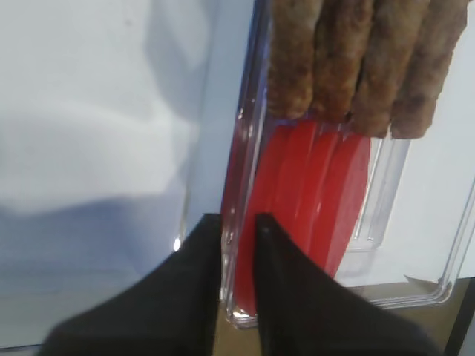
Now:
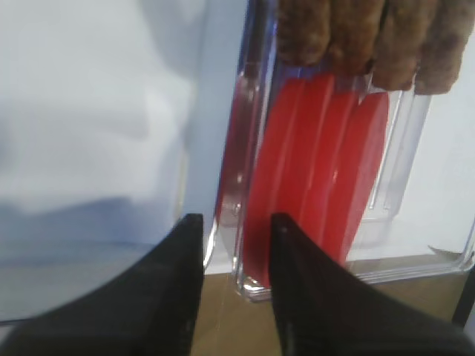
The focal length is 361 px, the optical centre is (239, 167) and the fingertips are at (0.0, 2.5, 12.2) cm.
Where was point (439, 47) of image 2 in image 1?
[409, 102]
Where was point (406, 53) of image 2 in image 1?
[380, 109]
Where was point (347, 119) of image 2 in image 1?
[330, 159]
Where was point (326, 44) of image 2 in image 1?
[309, 103]
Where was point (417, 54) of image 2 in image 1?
[390, 110]
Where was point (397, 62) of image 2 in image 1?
[372, 116]
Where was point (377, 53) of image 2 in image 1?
[354, 109]
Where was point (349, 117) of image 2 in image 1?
[331, 157]
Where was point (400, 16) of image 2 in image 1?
[373, 81]
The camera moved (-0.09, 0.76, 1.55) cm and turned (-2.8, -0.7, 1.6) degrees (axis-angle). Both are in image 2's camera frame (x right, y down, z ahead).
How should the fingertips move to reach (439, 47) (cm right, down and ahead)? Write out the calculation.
In image 1: (409, 102)
Lens distortion: small
Without the rotation = (409, 102) rotated by (2.8, 0.7, -1.6) degrees = (414, 78)
Shift in y = 78 - 47 = 31 px
Pixels from centre = 78 - 167 = -89 px
Depth = (focal length * move down - pixels from centre * move ahead) / shift = (361 * 0.76 - (-89) * 1.55) / 31 = (274.36 - (-137.95)) / 31 = 412.31 / 31 = 13.3 cm
Right of the camera = (x - centre x) * depth / focal length = (439 - 239) * 13.3 / 361 = 7.4 cm
Down from the camera = (y - centre y) * depth / focal length = (47 - 167) * 13.3 / 361 = -4.4 cm
Offset = (right, down, depth) - fingertips = (7.4, -4.4, 13.3) - (0.0, 2.5, 12.2) = (7.4, -6.9, 1.1) cm
Between the fingers? no
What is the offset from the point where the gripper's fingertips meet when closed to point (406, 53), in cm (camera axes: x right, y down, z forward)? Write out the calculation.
In image 1: (380, 109)
Lens distortion: small
Without the rotation = (380, 109) rotated by (2.8, 0.7, -1.6) degrees = (385, 86)
Shift in y = 86 - 53 = 33 px
Pixels from centre = 86 - 167 = -81 px
Depth = (focal length * move down - pixels from centre * move ahead) / shift = (361 * 0.76 - (-81) * 1.55) / 33 = (274.36 - (-125.55)) / 33 = 399.91 / 33 = 12.1 cm
Right of the camera = (x - centre x) * depth / focal length = (406 - 239) * 12.1 / 361 = 5.6 cm
Down from the camera = (y - centre y) * depth / focal length = (53 - 167) * 12.1 / 361 = -3.8 cm
Offset = (right, down, depth) - fingertips = (5.6, -3.8, 12.1) - (0.0, 2.5, 12.2) = (5.6, -6.3, -0.1) cm
Between the fingers? no
